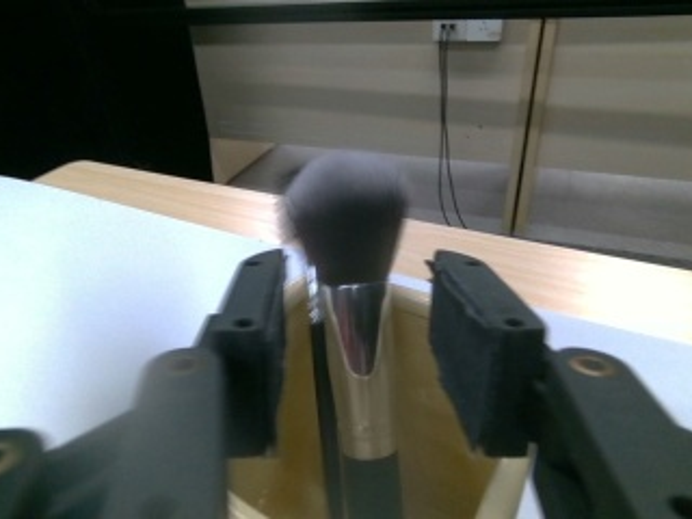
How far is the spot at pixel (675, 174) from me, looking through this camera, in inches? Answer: ~49.1 inches.
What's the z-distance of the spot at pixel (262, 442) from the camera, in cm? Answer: ~7.6 centimetres.
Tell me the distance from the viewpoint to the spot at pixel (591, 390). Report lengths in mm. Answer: ~66 millimetres.
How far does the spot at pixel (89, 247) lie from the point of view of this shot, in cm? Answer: ~38.7 centimetres.
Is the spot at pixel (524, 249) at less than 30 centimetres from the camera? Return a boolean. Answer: False
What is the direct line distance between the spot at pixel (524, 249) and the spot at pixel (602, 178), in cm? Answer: ~121.8 centimetres.
